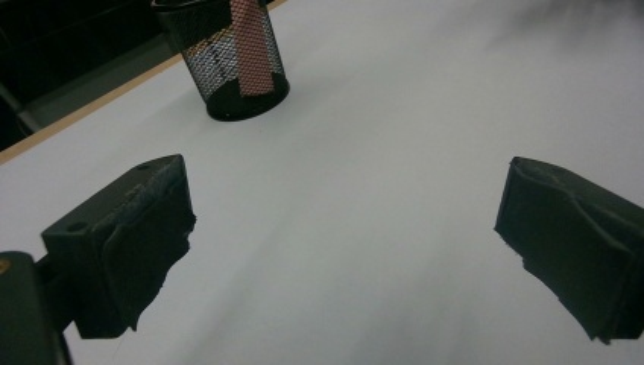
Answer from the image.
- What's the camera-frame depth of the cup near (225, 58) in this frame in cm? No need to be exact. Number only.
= 27
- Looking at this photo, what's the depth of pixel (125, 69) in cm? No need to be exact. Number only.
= 166
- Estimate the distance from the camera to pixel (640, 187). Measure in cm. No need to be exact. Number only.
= 16
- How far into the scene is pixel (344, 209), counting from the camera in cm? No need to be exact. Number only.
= 19
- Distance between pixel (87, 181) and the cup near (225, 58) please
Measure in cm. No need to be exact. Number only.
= 15
